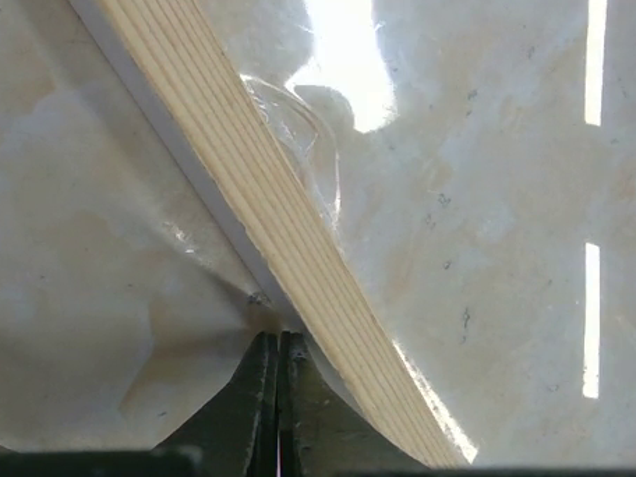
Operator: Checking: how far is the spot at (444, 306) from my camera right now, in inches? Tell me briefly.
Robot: Looking through the camera, the spot at (444, 306) is about 7.0 in away.
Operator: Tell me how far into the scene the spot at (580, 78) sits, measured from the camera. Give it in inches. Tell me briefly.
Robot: From where the picture was taken, the spot at (580, 78) is about 7.1 in away.
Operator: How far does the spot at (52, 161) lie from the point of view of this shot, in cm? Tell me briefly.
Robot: Looking through the camera, the spot at (52, 161) is about 11.8 cm away.
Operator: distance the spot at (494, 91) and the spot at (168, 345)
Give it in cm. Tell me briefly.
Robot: From the spot at (494, 91) to the spot at (168, 345) it is 10.8 cm.
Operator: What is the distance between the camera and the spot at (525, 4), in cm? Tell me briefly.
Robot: The spot at (525, 4) is at a depth of 16.6 cm.
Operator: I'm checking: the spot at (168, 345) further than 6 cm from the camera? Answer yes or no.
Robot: Yes
